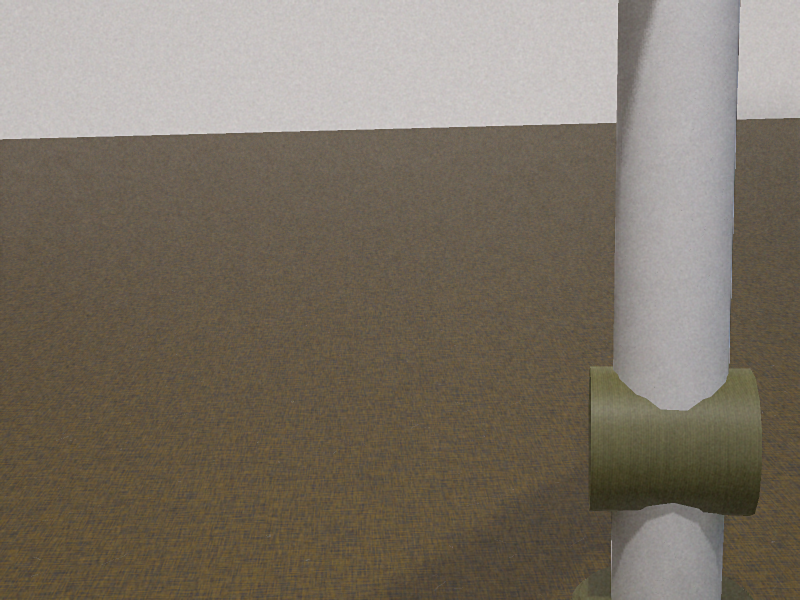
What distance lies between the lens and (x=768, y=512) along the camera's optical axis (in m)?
0.779

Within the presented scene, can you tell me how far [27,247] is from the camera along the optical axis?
1937mm

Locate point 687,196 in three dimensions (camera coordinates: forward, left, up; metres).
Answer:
(0.525, -0.131, 0.047)

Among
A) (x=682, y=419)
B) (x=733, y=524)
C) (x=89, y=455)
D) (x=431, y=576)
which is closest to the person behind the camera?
(x=682, y=419)

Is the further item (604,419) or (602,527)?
(602,527)

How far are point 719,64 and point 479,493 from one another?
0.402 meters

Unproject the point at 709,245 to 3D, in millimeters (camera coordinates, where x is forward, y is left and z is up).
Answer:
(530, -143, 25)

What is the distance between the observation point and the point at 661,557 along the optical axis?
55.7 cm

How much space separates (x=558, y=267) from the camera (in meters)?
1.651

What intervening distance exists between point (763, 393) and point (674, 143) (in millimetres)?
580

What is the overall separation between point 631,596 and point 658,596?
0.014m

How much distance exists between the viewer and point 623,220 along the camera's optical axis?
1.787 ft

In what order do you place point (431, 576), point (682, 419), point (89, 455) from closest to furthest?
point (682, 419), point (431, 576), point (89, 455)

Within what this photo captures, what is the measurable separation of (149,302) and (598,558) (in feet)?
2.965

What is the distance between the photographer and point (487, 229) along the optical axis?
200.8 centimetres

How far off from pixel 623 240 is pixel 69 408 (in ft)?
2.159

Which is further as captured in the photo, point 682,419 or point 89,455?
point 89,455

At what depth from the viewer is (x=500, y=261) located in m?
1.708

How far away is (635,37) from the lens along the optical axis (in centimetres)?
52.5

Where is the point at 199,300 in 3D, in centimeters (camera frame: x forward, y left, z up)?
(149.0, 26.0, -0.1)

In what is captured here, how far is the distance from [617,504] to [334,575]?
8.56 inches

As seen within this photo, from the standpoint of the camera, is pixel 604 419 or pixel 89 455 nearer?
pixel 604 419

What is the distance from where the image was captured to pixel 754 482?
0.535 meters
